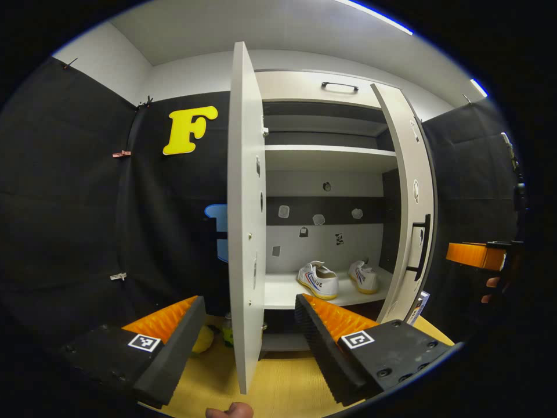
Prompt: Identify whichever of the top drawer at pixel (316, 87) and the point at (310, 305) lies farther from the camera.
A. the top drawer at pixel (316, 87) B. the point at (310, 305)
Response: A

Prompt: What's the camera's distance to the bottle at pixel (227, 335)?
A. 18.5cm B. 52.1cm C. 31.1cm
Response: B

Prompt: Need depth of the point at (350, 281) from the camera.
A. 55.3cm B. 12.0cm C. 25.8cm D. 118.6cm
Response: A

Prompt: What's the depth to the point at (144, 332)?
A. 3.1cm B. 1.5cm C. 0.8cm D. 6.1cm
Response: D

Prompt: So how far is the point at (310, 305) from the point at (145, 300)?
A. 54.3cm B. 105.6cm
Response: B

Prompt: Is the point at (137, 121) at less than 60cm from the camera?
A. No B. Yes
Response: A

